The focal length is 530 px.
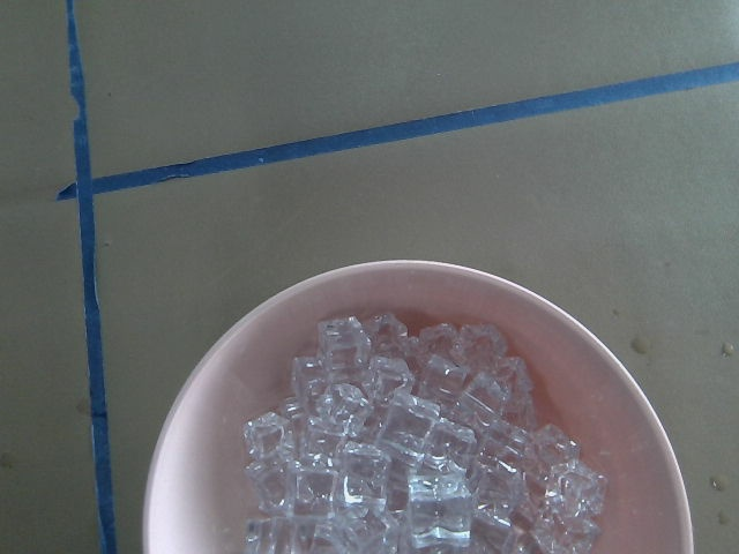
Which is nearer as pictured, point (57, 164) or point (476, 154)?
point (476, 154)

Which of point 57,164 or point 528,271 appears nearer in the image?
point 528,271

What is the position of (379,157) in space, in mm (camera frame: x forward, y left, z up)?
(317, -5, 70)

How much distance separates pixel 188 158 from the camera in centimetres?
33.1

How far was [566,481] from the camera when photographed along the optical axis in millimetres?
244

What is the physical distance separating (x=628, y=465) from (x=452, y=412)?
0.077 meters

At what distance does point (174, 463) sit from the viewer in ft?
0.725

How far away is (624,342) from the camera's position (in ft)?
0.955

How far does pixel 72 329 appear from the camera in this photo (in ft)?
1.073

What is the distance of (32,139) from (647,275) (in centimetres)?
38.4

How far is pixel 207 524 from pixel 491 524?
0.431 feet

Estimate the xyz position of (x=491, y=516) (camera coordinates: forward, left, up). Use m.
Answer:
(0.249, -0.056, -0.113)

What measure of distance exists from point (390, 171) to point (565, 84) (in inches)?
4.43

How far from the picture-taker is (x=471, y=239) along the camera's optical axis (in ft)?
1.005

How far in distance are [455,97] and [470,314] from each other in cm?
14.2

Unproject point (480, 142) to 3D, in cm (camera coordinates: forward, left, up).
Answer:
(31.2, -6.4, 7.8)

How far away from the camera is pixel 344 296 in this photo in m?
0.231

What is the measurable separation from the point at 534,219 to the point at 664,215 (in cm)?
7.1

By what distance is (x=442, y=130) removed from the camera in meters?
0.315

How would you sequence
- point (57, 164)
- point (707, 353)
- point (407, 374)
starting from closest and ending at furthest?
point (407, 374), point (707, 353), point (57, 164)

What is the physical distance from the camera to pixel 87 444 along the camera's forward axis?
31.8 centimetres

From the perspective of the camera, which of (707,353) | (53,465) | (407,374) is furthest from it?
(53,465)

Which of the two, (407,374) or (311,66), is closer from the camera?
(407,374)
